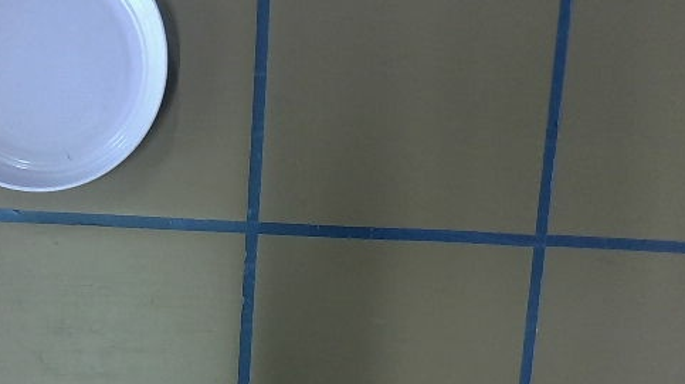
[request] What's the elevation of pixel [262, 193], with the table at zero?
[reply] 0.0 centimeters
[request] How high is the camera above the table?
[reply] 53.4 centimeters
